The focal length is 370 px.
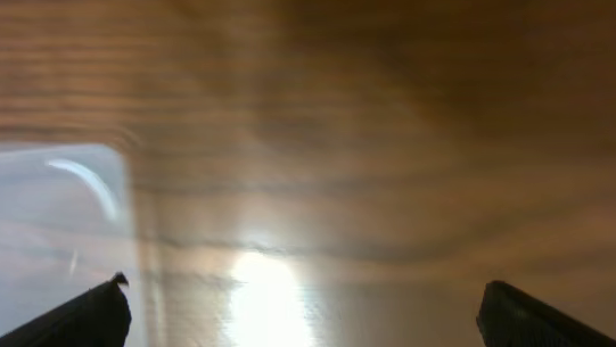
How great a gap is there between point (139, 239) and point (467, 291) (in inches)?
5.97

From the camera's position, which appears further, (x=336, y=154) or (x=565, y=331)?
(x=336, y=154)

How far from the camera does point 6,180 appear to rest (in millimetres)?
168

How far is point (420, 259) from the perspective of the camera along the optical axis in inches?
6.43

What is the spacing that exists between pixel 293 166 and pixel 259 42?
52mm

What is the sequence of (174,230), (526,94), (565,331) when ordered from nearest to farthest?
1. (565,331)
2. (526,94)
3. (174,230)

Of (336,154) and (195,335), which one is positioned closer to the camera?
(336,154)

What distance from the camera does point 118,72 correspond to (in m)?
0.154

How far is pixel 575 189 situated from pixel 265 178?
0.128 m

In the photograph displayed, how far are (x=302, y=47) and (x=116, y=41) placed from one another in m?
0.078

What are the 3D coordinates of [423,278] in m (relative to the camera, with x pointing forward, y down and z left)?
(0.165, 0.047, -0.051)

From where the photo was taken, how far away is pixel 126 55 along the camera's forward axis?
153 millimetres

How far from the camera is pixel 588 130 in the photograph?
147 millimetres

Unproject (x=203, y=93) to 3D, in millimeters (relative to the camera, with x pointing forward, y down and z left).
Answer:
(154, -33, 44)

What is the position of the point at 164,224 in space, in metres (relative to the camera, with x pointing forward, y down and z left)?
(0.168, 0.024, 0.066)

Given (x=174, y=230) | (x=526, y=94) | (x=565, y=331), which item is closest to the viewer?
(x=565, y=331)

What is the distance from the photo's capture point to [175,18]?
148 millimetres

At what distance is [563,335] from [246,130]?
0.407 feet

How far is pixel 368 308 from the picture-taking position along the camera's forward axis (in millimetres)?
170

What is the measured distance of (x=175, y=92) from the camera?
15.5cm

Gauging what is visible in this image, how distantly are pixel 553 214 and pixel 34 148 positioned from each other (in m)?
0.229

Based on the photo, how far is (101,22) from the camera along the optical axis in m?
0.151

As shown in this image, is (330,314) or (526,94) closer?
(526,94)
